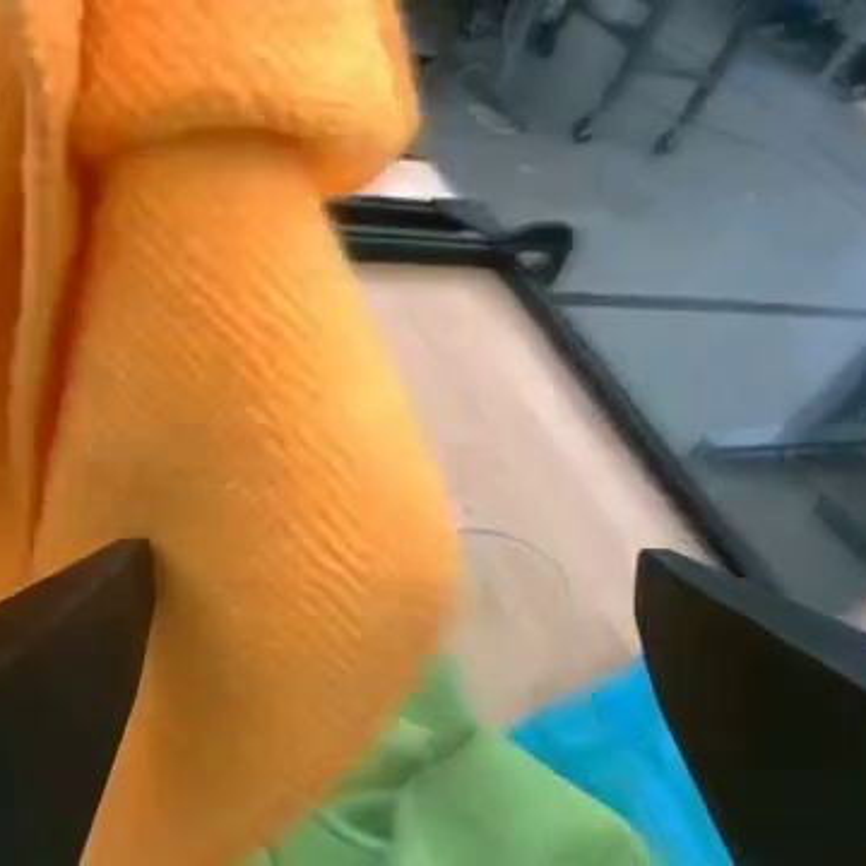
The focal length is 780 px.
Tool tip moves 8 cm along its heading. Still short of the sky blue towel at 597,734 afterwards?
1. Yes
2. No
1
how much do we shift the wrist sideways to center the fingers on the sky blue towel at 597,734
1. right by 11.7 cm
2. left by 11.7 cm
1
In the wrist camera's image, what's the vertical gap between the sky blue towel at 597,734 and the gripper's pointing direction?
1. up by 20.6 cm
2. down by 20.6 cm
2
